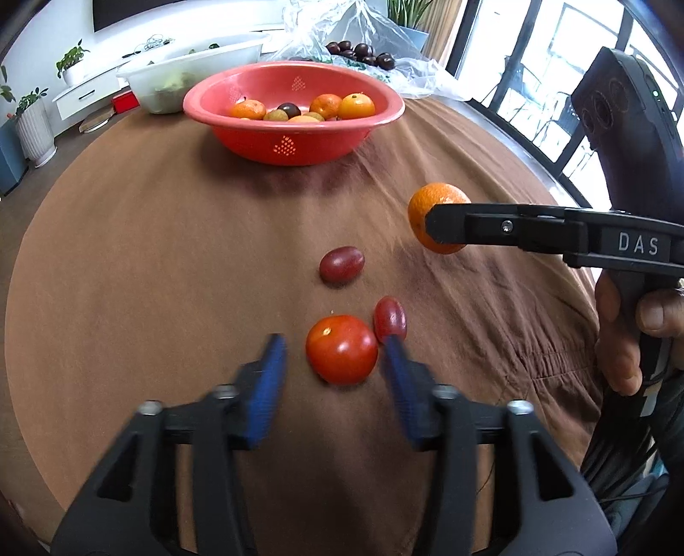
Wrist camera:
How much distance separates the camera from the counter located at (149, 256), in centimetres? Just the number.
14.3

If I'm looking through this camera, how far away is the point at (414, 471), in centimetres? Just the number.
10.1

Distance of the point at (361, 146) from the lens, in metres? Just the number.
0.236

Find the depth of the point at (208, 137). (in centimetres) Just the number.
22.0

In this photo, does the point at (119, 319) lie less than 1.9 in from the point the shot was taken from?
No

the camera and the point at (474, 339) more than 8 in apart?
No

